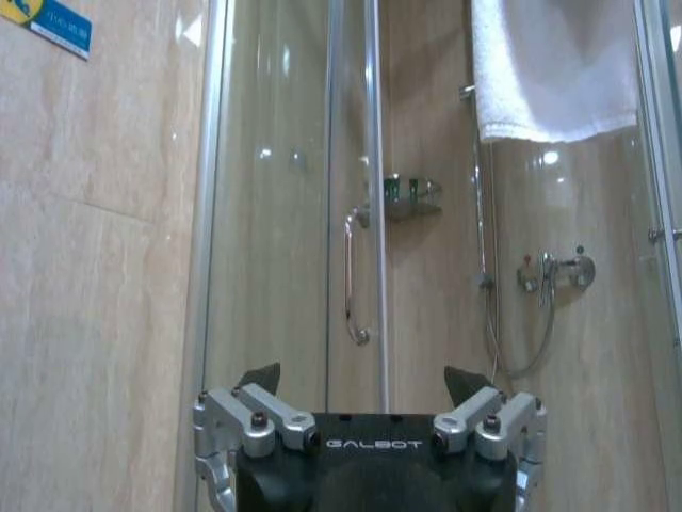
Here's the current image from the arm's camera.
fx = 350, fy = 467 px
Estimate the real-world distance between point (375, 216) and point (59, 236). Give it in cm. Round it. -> About 55 cm apart.
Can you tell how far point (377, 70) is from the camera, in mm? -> Looks like 603 mm.
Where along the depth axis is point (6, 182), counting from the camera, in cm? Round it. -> It's roughly 56 cm from the lens.
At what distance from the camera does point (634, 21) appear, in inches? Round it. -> Roughly 19 in.
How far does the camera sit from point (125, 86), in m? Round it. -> Its depth is about 0.71 m.
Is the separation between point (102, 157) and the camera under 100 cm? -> Yes
